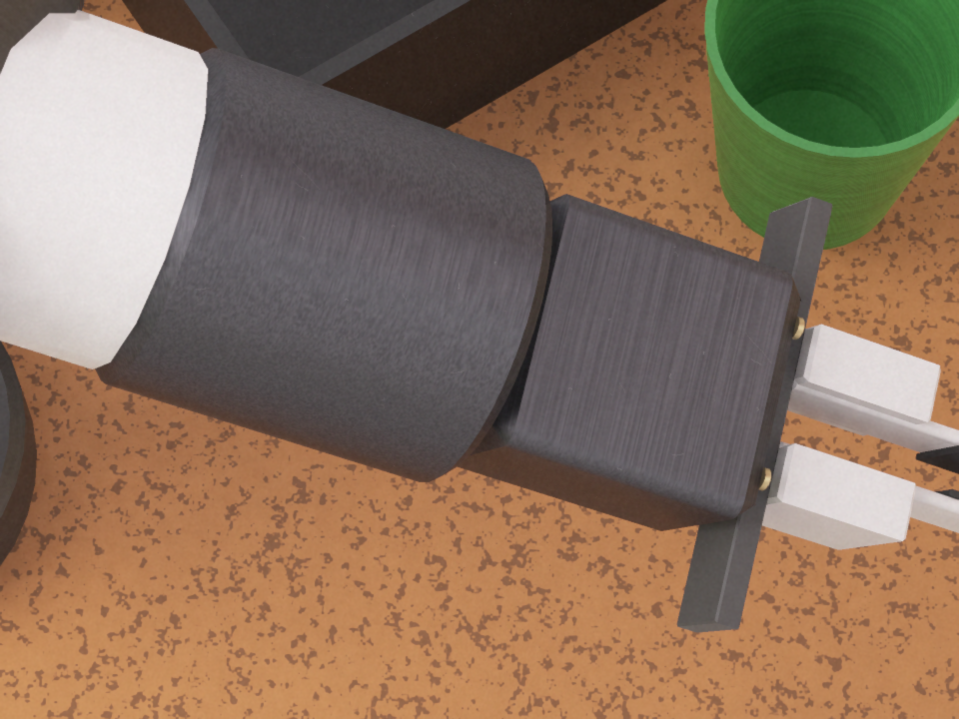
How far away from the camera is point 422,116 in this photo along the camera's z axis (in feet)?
2.94

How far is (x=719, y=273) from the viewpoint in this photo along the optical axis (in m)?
0.61

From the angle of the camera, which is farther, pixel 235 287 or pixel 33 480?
pixel 33 480

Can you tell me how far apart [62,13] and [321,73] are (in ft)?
0.90

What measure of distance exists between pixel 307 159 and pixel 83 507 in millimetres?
325

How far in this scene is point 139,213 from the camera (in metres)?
0.55

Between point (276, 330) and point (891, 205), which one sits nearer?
point (276, 330)

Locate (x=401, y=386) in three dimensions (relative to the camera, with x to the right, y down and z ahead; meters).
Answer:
(-0.016, 0.005, 0.571)

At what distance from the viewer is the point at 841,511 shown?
0.62 m

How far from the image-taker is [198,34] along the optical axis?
85.3cm

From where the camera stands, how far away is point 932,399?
62.9 cm

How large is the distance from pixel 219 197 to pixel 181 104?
2.1 centimetres

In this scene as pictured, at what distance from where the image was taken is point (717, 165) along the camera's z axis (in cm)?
90.3

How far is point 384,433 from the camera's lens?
58.0 centimetres

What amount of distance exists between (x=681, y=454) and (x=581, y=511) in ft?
0.89

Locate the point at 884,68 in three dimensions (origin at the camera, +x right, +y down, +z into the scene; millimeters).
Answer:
(126, -91, 893)

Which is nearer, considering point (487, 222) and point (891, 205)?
point (487, 222)

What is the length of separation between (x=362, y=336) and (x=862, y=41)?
0.37 metres

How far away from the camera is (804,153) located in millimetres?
816

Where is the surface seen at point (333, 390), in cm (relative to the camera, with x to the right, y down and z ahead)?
(-2.9, 0.6, 57.1)

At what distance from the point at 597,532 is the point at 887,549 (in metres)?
0.09
